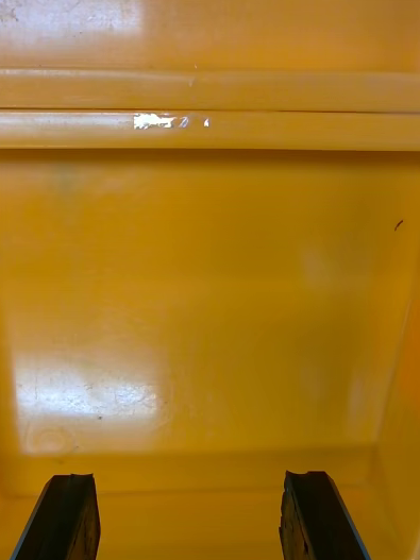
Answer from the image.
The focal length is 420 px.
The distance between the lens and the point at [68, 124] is 17 centimeters.
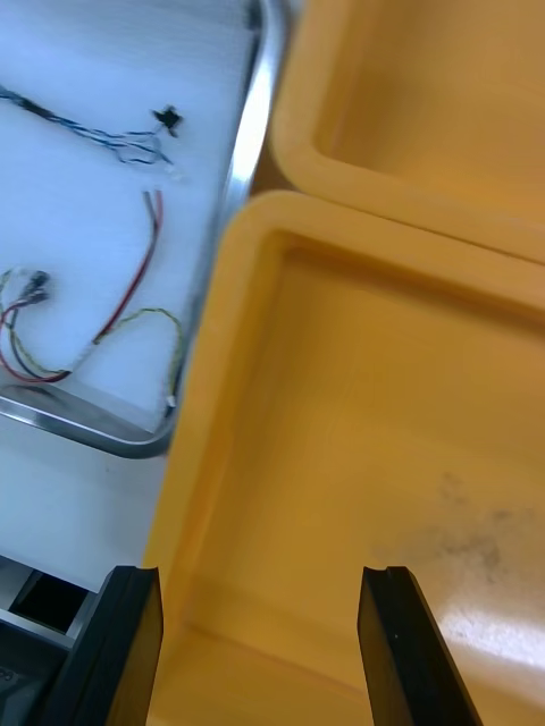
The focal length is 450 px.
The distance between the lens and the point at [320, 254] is 24 centimeters.
